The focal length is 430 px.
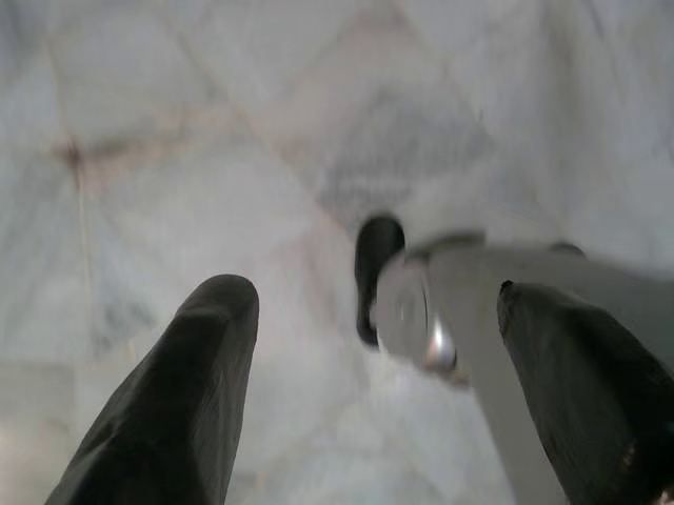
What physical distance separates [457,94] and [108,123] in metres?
0.47

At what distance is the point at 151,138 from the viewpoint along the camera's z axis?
22.20 inches

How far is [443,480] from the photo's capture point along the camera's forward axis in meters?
0.66

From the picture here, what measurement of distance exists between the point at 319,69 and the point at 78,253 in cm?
40.9

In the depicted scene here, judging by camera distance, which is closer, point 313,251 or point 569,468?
point 569,468

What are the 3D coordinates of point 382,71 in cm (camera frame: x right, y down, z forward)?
(5.4, -24.2, 57.2)

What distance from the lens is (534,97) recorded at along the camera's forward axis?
59.2 centimetres

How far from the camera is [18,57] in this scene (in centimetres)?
54.4

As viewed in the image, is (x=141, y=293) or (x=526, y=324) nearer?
(x=526, y=324)

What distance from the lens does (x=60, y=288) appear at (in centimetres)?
57.7

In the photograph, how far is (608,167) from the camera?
61.1 centimetres

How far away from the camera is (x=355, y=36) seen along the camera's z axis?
56.4 centimetres

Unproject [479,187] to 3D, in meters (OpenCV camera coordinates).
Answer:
(0.193, -0.089, 0.600)

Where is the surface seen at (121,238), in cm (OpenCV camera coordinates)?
(-30.0, -1.7, 57.5)

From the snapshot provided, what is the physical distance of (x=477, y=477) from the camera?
0.66m

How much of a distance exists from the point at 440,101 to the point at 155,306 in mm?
486

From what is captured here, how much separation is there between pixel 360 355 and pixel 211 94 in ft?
1.36

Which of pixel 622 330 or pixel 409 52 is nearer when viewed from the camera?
pixel 622 330

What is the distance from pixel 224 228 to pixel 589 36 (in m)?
0.57

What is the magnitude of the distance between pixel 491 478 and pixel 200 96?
2.323 ft

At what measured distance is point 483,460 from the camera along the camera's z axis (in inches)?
25.80
